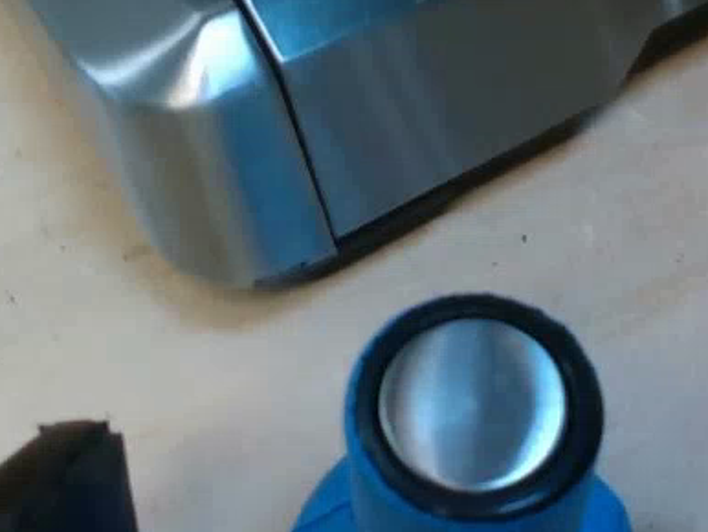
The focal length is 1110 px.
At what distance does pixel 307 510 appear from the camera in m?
0.161

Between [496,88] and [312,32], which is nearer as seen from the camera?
[312,32]

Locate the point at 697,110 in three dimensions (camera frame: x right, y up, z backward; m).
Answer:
(0.067, 0.030, -0.211)

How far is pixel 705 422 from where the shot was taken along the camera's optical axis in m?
0.177

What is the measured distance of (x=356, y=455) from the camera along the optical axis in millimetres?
105

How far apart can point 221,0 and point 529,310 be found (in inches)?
2.76

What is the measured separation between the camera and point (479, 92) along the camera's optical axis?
6.90 inches

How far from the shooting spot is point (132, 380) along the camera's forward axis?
0.616 feet

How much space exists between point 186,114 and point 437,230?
0.202 feet

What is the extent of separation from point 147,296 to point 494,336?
100 millimetres

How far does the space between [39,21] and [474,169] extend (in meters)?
0.072

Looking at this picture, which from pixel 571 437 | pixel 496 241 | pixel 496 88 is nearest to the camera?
pixel 571 437

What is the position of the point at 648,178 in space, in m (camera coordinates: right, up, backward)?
(0.055, 0.016, -0.204)

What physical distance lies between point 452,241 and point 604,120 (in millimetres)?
41

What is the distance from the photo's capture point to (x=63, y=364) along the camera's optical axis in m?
0.190

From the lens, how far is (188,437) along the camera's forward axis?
0.182m

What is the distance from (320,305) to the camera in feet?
0.634

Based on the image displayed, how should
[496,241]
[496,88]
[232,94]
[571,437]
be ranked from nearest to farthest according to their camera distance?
[571,437], [232,94], [496,88], [496,241]

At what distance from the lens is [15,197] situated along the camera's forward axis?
0.209 m

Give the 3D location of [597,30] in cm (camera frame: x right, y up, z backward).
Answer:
(4.0, 3.9, -18.1)

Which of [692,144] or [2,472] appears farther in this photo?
[692,144]

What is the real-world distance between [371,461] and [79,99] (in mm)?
87

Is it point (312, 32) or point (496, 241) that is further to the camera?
point (496, 241)
